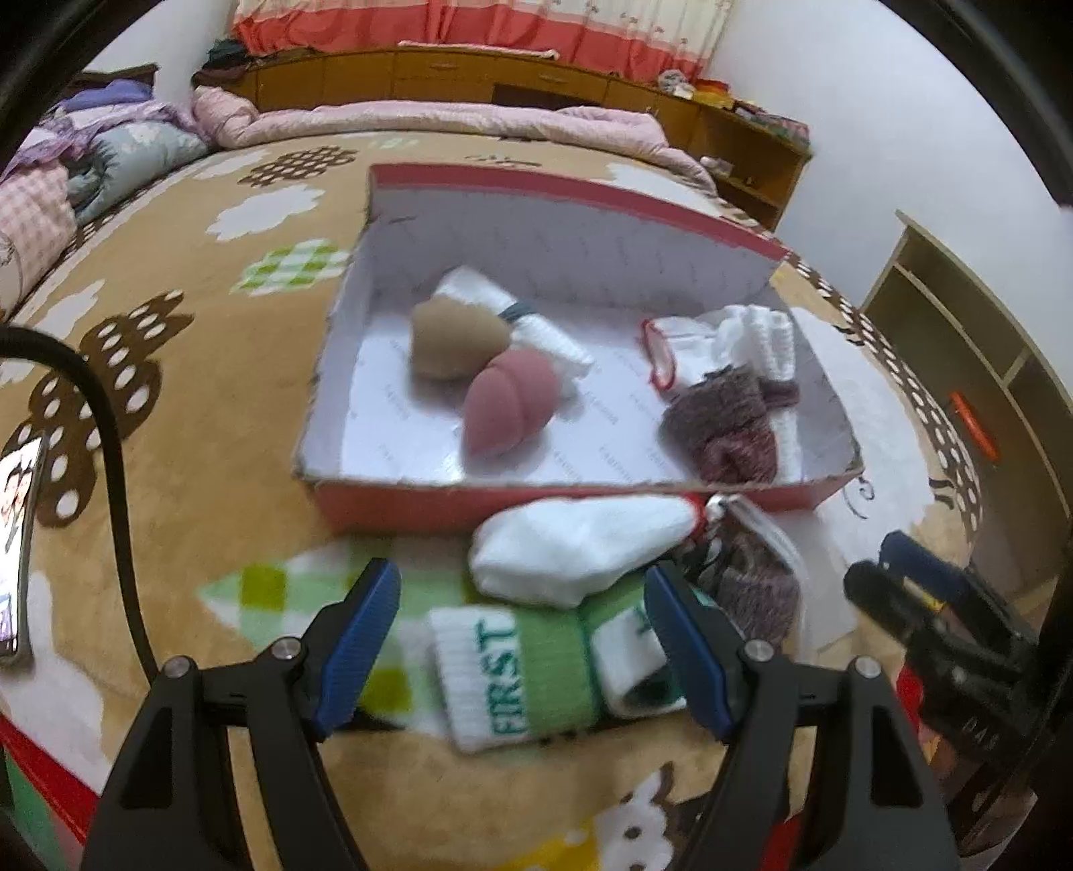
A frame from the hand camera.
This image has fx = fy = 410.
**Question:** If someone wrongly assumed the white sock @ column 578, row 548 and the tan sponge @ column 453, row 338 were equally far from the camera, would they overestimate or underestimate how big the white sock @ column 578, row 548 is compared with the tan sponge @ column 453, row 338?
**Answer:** overestimate

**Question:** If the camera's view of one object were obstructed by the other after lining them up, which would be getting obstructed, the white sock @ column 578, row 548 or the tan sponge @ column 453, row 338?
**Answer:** the tan sponge

